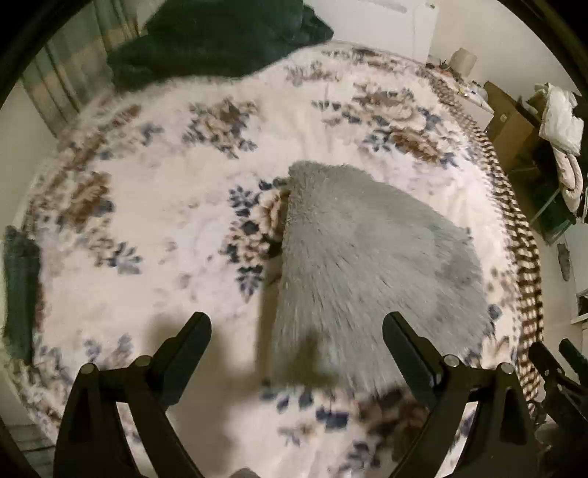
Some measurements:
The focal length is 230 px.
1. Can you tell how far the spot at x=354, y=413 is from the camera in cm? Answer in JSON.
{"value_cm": 25.4}
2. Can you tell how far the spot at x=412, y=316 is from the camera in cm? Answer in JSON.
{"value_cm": 22.1}
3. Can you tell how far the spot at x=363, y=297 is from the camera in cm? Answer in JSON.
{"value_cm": 22.5}
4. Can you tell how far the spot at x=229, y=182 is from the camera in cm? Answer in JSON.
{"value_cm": 39.1}
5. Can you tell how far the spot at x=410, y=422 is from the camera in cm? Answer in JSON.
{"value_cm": 24.3}
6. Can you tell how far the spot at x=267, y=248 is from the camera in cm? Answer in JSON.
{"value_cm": 34.7}
